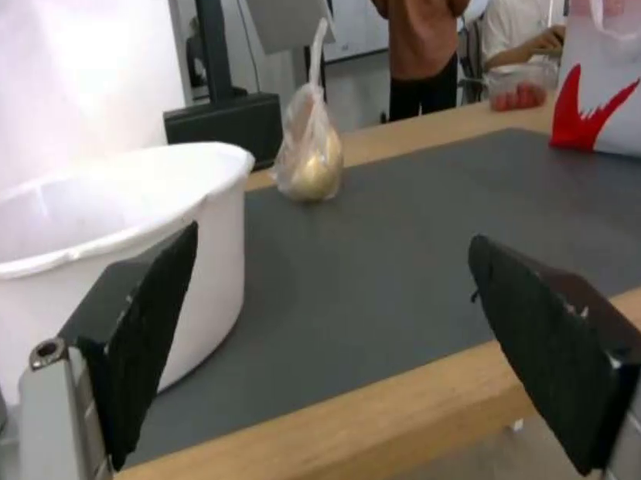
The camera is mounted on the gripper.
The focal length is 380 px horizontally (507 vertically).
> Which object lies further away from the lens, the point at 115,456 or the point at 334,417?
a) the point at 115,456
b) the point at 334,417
b)
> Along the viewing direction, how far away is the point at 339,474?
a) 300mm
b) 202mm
b)
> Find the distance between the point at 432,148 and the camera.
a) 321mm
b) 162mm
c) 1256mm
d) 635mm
d)
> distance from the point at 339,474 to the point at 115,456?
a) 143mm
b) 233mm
a)
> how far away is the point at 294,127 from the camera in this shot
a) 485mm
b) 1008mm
a)
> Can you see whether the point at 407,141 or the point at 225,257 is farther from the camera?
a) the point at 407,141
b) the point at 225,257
a)
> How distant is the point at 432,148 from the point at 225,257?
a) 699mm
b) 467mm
b)
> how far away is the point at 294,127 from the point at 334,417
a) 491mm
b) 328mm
b)
